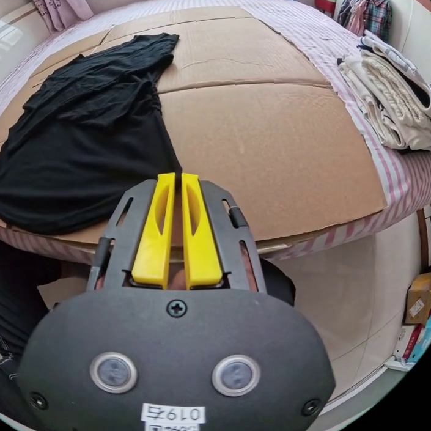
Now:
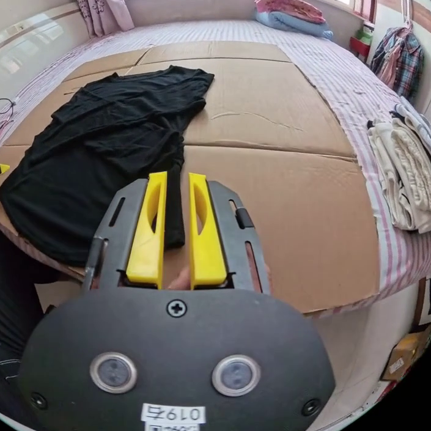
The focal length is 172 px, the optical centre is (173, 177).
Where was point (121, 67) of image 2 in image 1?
[86, 49]
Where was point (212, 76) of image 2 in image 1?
[177, 36]
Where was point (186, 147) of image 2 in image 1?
[161, 95]
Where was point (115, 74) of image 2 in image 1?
[80, 56]
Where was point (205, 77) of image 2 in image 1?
[170, 38]
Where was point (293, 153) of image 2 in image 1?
[266, 84]
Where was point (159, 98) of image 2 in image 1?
[127, 62]
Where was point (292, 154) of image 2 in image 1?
[266, 84]
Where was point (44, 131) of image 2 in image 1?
[17, 122]
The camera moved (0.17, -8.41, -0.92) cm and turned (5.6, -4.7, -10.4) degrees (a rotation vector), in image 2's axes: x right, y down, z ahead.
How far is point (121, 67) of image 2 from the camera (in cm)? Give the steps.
In image 1: (86, 49)
Lens distortion: too large to triangulate
Estimated depth ≈ 86.7 cm
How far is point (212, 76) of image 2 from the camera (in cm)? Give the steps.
In image 1: (177, 36)
Lens distortion: too large to triangulate
Estimated depth ≈ 58.5 cm
